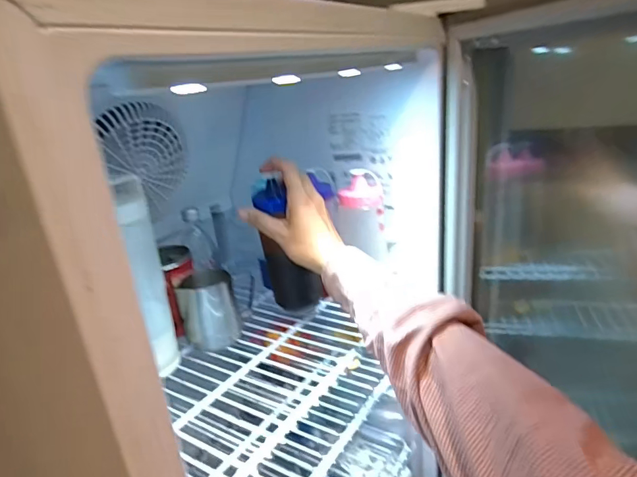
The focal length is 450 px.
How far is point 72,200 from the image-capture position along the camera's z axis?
198mm

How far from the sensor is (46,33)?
18.5 centimetres

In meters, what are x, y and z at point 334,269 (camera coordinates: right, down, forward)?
(0.017, 0.034, 0.484)

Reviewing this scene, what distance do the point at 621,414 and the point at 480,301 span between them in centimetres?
42.6

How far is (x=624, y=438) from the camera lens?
820 millimetres

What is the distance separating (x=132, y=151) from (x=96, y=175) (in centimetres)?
38.7

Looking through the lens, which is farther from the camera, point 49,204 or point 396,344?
point 396,344

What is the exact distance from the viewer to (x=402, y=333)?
1.254 ft

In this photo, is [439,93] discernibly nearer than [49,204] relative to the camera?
No

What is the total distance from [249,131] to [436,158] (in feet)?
1.081

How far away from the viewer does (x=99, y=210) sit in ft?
0.690

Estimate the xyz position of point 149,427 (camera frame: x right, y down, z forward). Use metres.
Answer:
(-0.095, 0.107, 0.246)

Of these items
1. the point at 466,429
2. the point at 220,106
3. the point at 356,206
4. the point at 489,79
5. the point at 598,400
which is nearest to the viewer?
the point at 466,429

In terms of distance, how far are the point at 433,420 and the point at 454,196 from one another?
1.087ft

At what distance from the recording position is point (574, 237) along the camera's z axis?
2.256ft

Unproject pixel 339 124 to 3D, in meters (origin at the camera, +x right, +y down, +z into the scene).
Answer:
(0.031, -0.169, 0.666)

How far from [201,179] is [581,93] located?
0.624 metres

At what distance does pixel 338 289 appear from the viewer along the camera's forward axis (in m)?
0.478

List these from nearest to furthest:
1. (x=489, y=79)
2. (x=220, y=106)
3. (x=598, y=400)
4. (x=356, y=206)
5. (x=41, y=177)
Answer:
(x=41, y=177) → (x=489, y=79) → (x=356, y=206) → (x=220, y=106) → (x=598, y=400)

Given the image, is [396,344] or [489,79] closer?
[396,344]

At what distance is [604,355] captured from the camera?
828mm

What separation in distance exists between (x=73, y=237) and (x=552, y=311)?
82.8 centimetres

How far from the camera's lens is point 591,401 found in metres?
0.869
